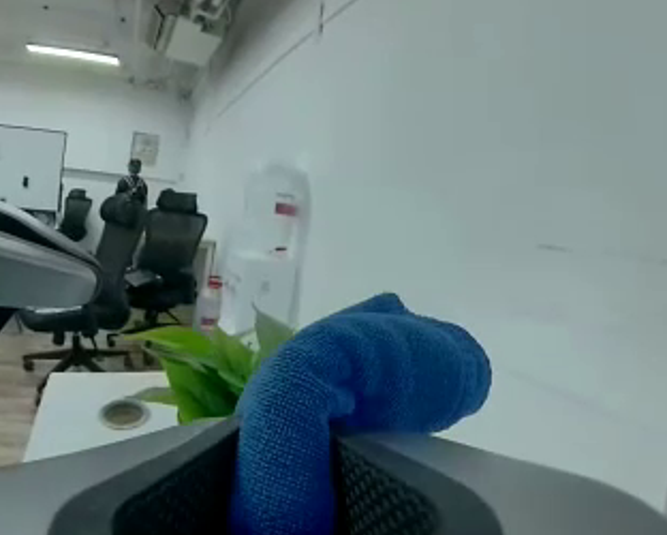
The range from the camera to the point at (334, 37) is 150 cm.
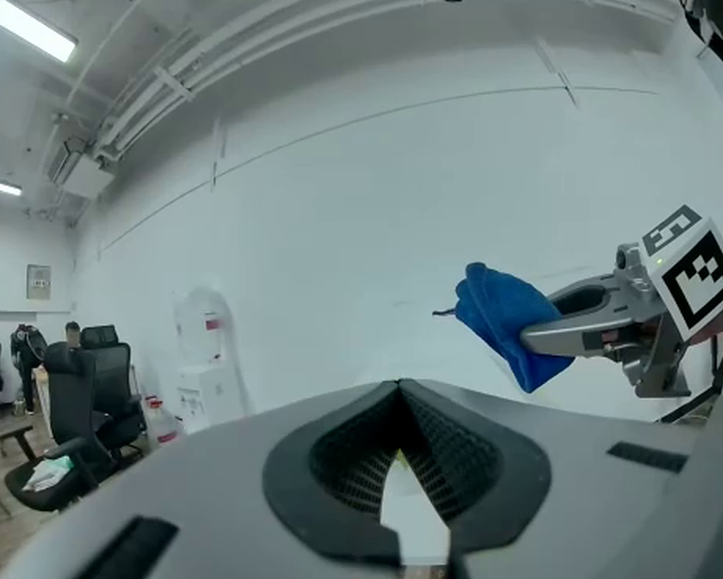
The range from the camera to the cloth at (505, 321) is 20 cm.
